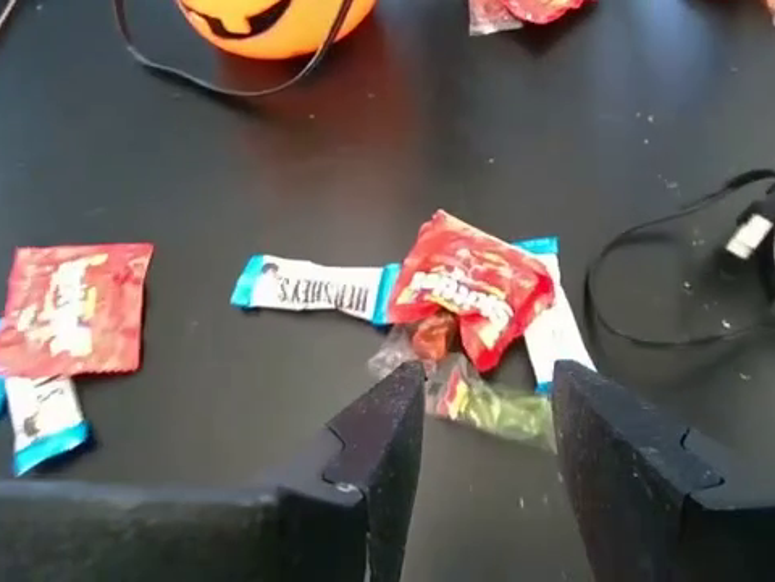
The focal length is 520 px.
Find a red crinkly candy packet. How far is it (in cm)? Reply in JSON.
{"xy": [68, 333], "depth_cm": 28.1}
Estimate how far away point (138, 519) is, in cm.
3.5
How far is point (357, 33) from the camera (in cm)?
39.9
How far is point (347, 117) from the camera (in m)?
0.360
